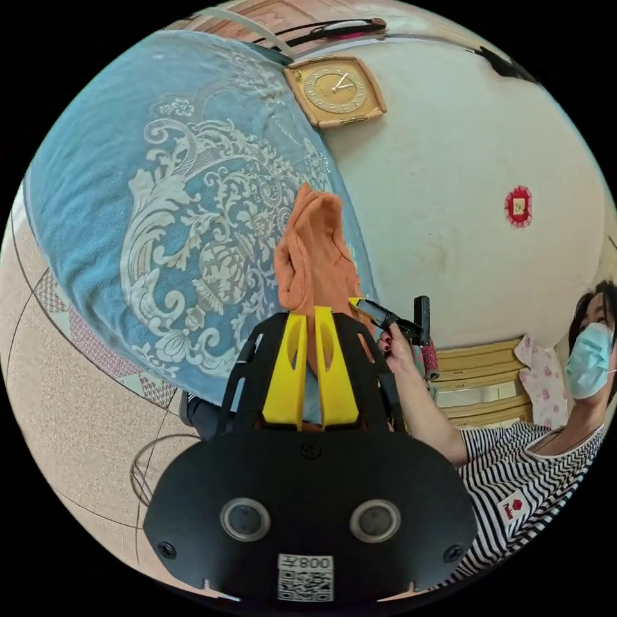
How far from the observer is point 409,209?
0.802m

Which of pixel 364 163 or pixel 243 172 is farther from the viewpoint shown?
pixel 364 163

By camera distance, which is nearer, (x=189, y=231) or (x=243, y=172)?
(x=189, y=231)

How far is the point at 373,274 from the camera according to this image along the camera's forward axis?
1.201m

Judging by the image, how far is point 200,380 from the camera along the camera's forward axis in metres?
0.161

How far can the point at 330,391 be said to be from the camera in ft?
0.233

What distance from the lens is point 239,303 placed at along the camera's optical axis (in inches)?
7.71

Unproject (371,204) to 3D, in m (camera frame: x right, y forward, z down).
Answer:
(0.331, 0.847, -0.597)

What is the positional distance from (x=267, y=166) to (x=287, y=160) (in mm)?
106

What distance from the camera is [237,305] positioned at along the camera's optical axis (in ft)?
0.632

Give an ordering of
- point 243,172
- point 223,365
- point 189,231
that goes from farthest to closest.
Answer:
1. point 243,172
2. point 223,365
3. point 189,231

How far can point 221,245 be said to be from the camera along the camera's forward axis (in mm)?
177

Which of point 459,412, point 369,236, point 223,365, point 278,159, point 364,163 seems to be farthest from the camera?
point 459,412

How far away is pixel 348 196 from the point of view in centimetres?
80.5

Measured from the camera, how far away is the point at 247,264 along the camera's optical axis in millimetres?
213

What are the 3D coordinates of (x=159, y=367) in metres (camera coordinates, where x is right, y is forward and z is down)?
(-0.153, 0.138, 0.054)

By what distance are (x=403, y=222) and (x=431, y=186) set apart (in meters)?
0.264

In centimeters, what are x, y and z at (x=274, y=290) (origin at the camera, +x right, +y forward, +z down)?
(-5.3, 26.1, -3.6)

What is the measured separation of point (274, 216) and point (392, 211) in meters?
0.866

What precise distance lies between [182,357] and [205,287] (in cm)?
6.9

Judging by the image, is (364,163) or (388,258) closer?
(364,163)

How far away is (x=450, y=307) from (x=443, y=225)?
74.6 centimetres

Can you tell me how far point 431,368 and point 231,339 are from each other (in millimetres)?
1471
